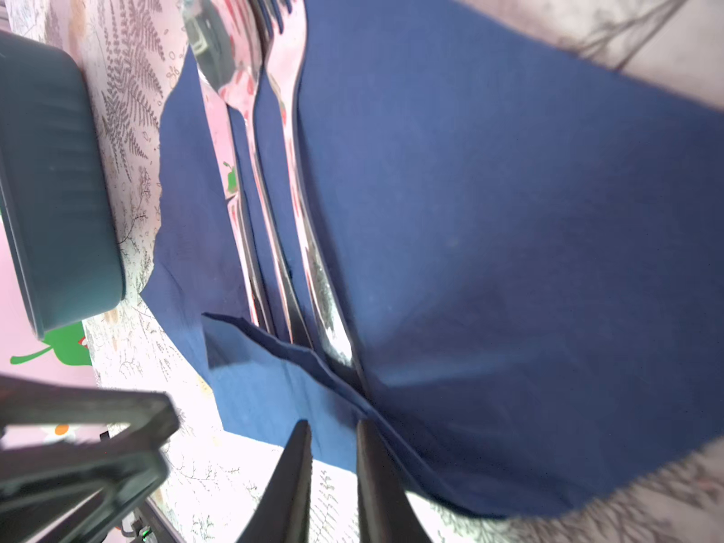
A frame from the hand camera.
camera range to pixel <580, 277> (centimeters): 6.4
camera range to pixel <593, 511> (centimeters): 7.4
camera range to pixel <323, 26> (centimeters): 8.6
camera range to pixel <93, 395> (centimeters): 9.1
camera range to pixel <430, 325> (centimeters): 8.5
